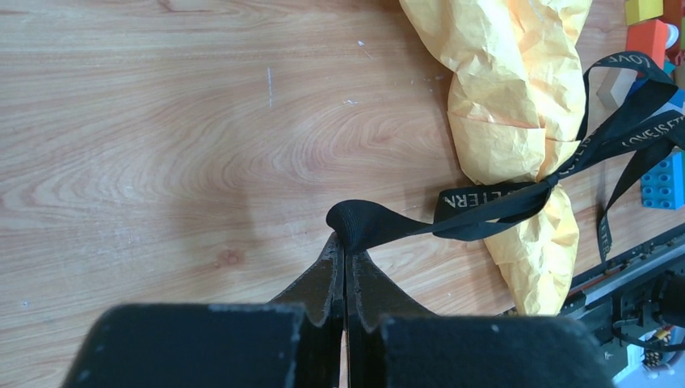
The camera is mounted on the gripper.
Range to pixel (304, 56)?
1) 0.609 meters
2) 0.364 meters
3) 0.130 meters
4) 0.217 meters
4
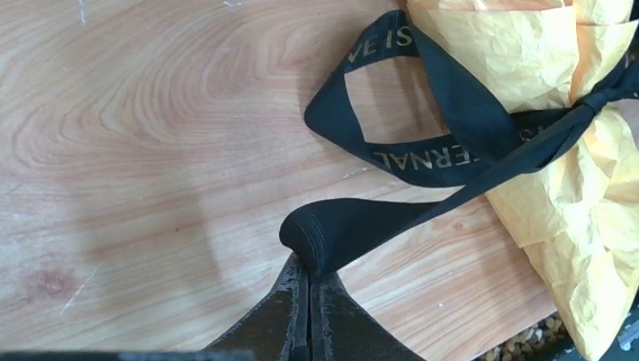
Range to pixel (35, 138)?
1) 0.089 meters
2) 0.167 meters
2
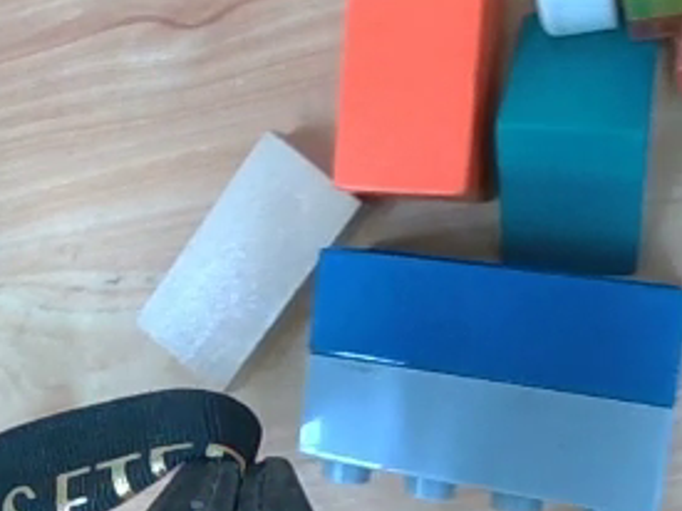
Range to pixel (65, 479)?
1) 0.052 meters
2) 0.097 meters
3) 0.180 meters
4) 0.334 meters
3
